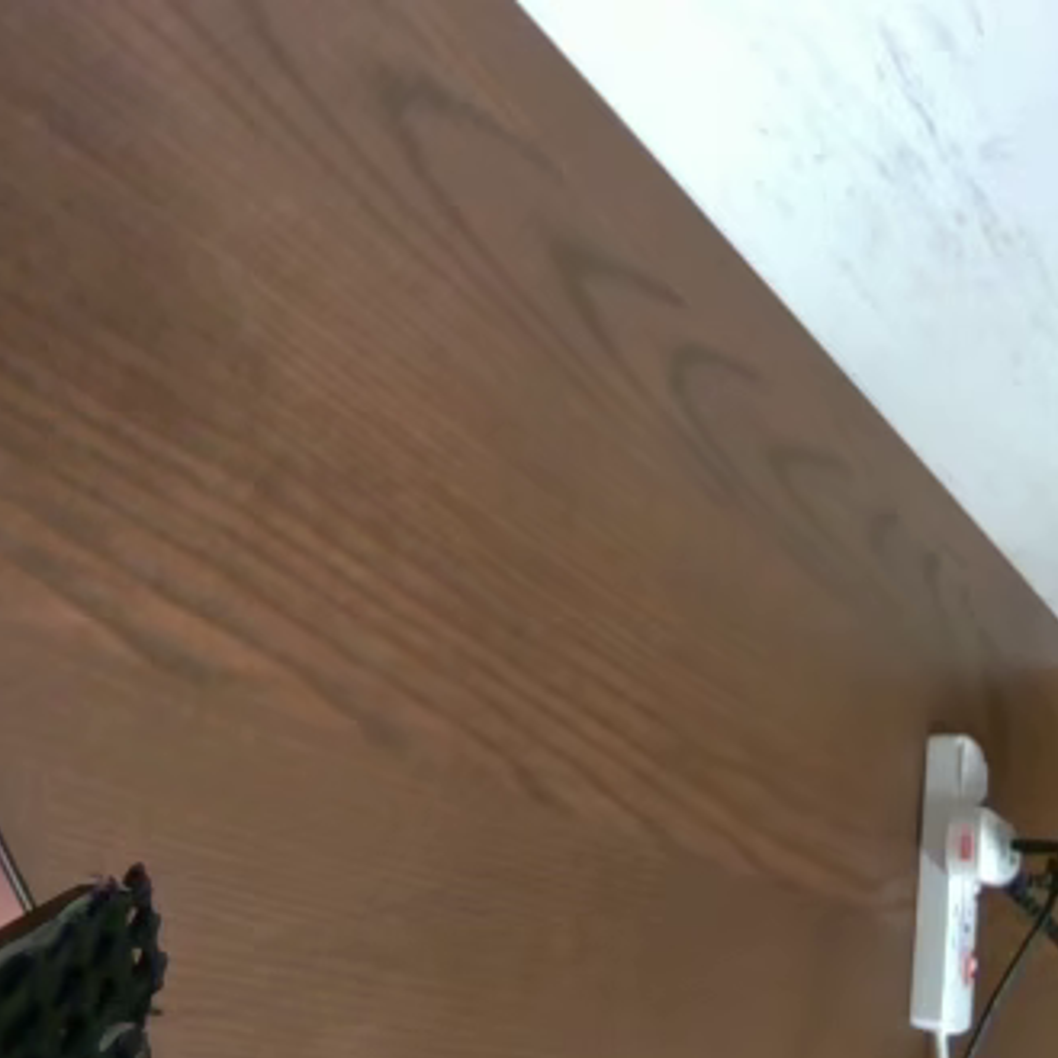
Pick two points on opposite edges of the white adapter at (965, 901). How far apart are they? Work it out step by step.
Actual span ≈ 20.5 cm
Edge pixels: (958, 1035), (975, 742)
Span in pixels = sqrt((975 - 958)^2 + (1035 - 742)^2) = 293 px
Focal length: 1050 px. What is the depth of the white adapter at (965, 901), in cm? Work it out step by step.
Distance = focal length * actual span / span in pixels = 1050 * 20.5 / 293 = 73.5 cm
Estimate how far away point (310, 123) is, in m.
0.392
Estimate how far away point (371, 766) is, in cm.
38.5
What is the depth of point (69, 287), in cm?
31.5
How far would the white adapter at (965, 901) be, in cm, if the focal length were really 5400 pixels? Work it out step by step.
Distance = focal length * actual span / span in pixels = 5400 * 20.5 / 293 = 377.8 cm
